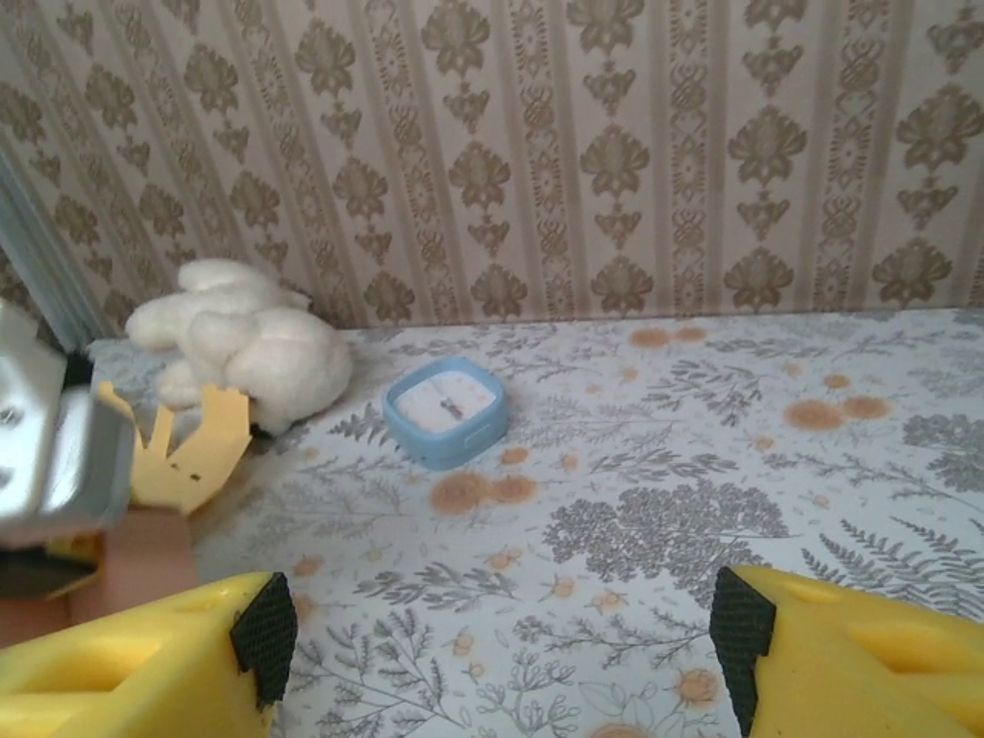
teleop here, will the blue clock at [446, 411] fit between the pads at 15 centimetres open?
Yes
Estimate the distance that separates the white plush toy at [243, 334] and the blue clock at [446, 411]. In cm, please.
19.0 centimetres
